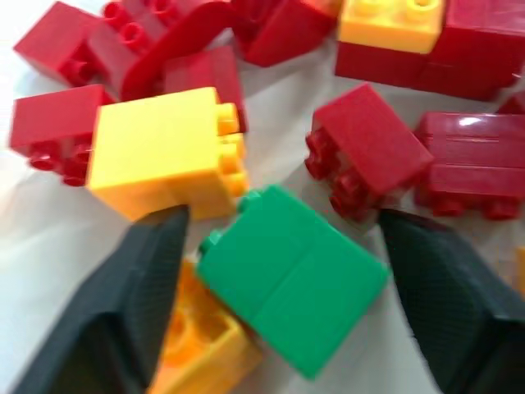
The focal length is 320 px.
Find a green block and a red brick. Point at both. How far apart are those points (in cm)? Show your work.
Green block: at (292, 287), depth ≈ 8.1 cm
Red brick: at (368, 156), depth ≈ 9.1 cm
Difference in the image plane ≈ 4.1 cm
Depth difference = 9.1 - 8.1 = 1.0 cm
Distance = √(difference in the image plane² + depth difference²) = √(4.1² + 1.0²) = 4.2 cm
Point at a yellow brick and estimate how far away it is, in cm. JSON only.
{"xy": [164, 152], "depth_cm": 9.1}
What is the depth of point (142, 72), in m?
0.12
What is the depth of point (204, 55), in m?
0.12
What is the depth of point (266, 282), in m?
0.08
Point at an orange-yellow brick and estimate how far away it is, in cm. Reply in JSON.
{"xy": [202, 340], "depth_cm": 8.4}
